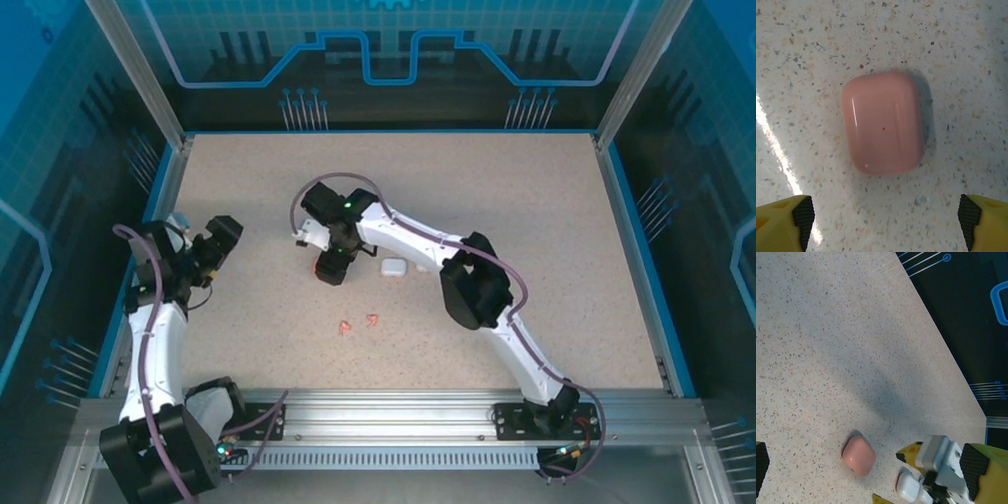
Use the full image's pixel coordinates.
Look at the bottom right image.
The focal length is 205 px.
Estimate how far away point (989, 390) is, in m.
0.79
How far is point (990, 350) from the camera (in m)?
0.63
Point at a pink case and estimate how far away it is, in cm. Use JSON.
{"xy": [859, 455], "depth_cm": 29.7}
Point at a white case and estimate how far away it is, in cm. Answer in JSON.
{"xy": [907, 486], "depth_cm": 37.9}
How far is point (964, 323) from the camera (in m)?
0.58
